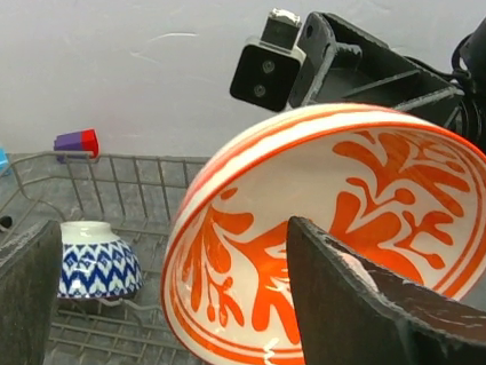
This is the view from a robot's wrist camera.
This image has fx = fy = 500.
the blue-and-white floral ceramic bowl located at (102, 267) sideways correction (mm): 65 to the left
the blue-and-white floral ceramic bowl located at (102, 267) distance to camera (mm): 435
lateral correction for the red-white patterned bowl located at (351, 166): right
